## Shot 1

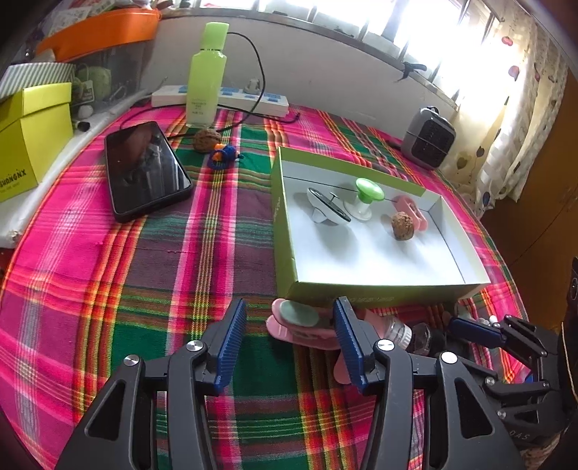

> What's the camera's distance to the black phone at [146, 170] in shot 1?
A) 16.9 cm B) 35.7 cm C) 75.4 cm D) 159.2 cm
A
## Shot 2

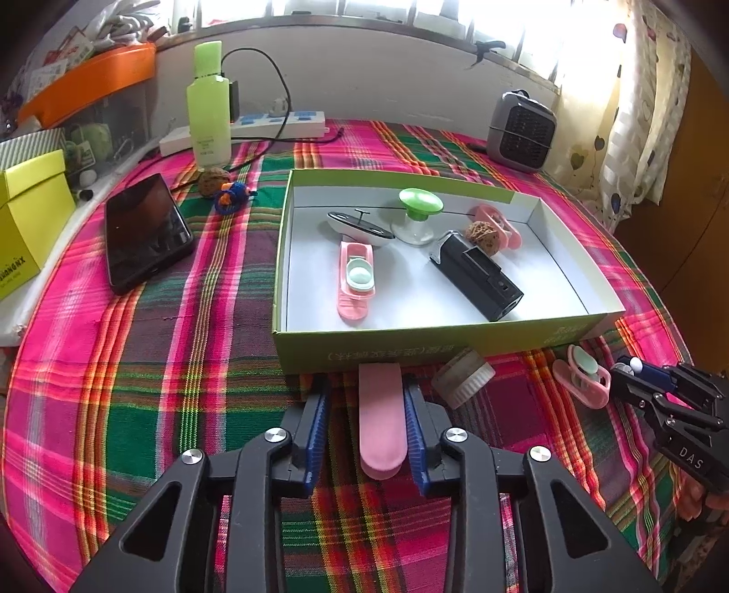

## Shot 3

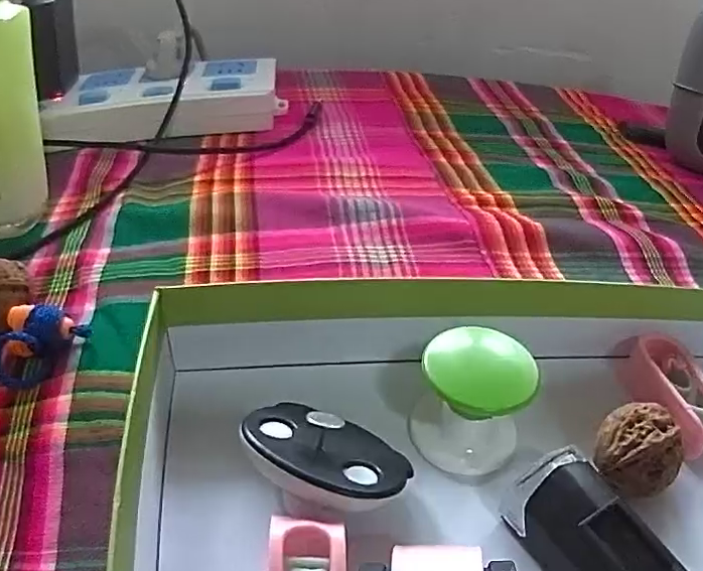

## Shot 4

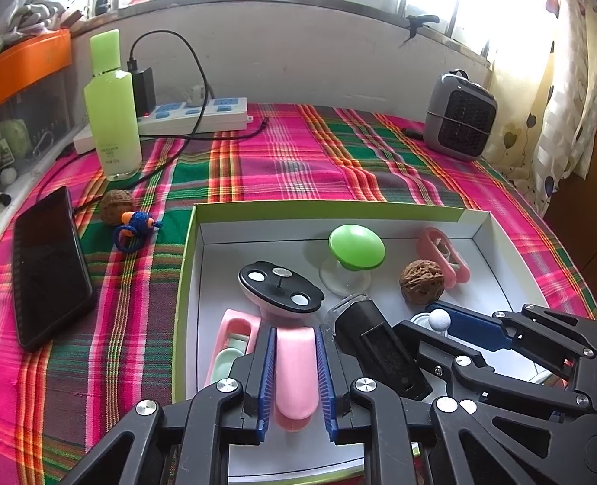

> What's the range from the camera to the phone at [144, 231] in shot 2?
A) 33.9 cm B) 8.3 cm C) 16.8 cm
C
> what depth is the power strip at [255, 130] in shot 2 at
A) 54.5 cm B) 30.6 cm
B
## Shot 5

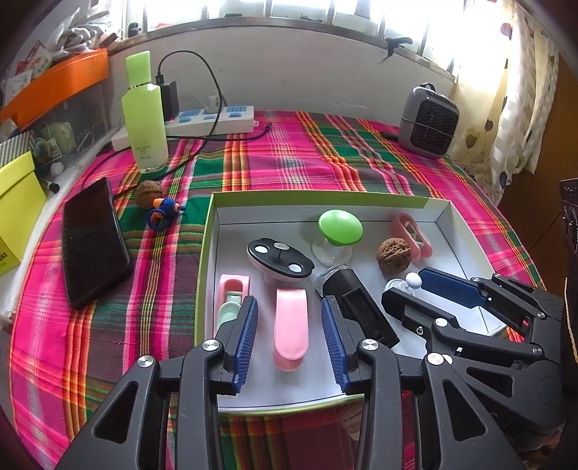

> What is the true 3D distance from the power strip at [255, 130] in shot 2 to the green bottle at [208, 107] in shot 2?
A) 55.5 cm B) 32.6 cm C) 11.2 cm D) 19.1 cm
C
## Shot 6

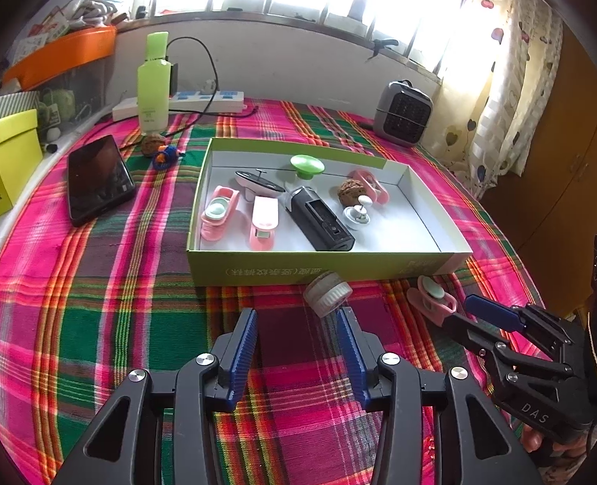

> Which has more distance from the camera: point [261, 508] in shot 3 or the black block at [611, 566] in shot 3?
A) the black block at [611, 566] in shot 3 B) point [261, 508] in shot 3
B
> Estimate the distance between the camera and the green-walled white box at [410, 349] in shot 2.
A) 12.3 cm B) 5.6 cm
A
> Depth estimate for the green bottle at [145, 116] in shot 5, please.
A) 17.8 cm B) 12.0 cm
A
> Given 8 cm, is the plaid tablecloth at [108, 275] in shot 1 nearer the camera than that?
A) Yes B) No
B
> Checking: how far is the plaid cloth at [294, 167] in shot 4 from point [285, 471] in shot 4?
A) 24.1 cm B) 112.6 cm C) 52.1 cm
A
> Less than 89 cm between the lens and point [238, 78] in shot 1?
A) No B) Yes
B
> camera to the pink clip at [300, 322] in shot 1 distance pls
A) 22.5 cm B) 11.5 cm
B
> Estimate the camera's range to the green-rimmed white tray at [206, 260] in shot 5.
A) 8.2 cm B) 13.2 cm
B
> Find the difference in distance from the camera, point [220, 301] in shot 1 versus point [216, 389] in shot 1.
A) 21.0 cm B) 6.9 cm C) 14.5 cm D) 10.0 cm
B
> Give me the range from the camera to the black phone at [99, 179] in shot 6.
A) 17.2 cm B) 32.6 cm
A
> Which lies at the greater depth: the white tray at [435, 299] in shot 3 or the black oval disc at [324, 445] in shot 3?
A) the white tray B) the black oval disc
A
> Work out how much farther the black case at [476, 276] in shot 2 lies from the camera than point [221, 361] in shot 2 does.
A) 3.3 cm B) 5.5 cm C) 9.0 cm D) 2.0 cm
A
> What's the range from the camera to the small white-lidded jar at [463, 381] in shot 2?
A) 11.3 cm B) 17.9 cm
A
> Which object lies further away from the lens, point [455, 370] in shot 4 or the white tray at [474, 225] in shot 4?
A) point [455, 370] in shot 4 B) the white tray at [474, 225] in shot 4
B
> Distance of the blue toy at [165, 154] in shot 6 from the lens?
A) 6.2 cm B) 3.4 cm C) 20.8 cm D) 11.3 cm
C
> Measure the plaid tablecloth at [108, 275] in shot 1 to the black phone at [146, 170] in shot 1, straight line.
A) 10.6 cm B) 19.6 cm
A
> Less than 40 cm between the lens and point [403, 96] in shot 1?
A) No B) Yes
A
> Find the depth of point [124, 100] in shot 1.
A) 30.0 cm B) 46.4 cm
A
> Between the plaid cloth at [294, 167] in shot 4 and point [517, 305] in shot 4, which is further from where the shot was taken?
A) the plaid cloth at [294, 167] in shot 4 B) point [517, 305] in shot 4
A
